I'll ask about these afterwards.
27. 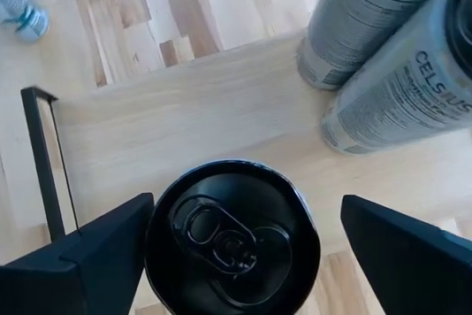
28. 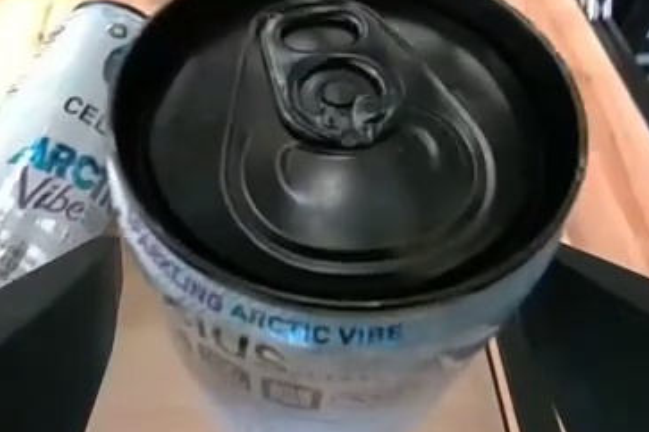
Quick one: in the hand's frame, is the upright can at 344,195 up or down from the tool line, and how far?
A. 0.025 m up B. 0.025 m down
A.
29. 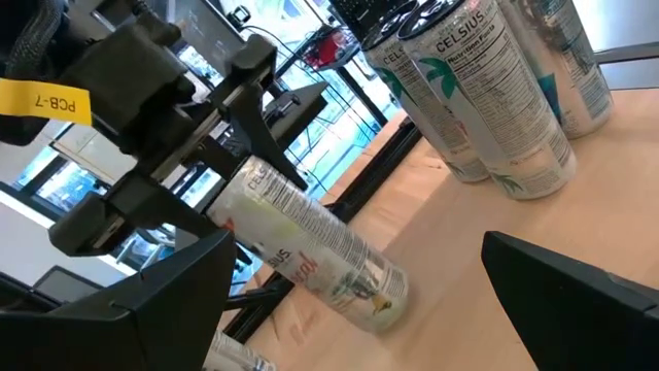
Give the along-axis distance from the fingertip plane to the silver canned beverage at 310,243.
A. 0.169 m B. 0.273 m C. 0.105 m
C.
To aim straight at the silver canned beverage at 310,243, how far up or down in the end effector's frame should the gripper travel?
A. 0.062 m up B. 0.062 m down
B.
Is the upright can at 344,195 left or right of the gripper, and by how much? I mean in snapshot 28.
0.001 m right.
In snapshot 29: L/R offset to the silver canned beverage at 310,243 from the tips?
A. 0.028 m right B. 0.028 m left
B.
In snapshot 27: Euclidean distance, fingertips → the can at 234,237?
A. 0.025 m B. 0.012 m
A.
